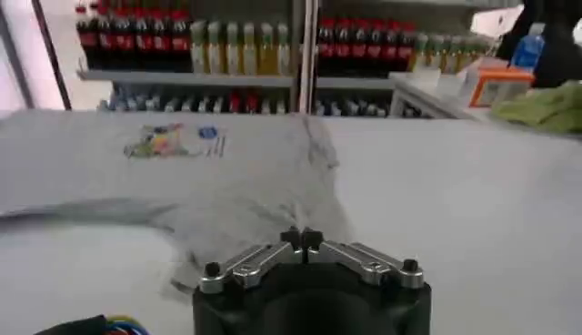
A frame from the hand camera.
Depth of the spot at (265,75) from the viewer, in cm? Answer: About 132 cm.
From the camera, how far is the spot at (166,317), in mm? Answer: About 221 mm.
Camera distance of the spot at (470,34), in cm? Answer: About 143 cm.
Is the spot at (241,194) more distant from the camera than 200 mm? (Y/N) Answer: Y.
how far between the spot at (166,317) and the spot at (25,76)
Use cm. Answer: About 229 cm.
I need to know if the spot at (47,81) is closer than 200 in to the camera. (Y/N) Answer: Y.
